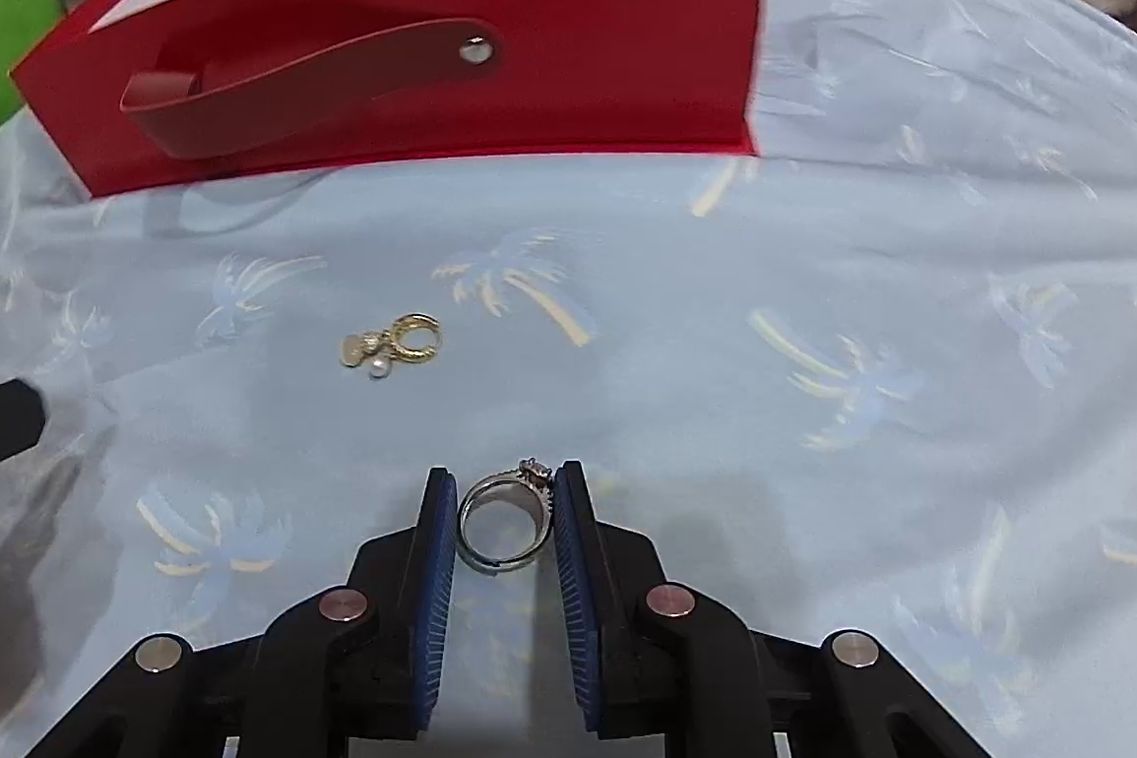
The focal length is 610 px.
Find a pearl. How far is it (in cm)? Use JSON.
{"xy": [396, 347], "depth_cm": 17.0}
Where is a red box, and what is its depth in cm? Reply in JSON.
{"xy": [404, 69], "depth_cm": 19.9}
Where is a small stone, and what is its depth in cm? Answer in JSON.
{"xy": [535, 473], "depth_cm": 13.6}
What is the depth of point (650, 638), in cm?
7.3
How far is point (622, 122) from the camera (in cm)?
21.7
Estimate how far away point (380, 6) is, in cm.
18.7
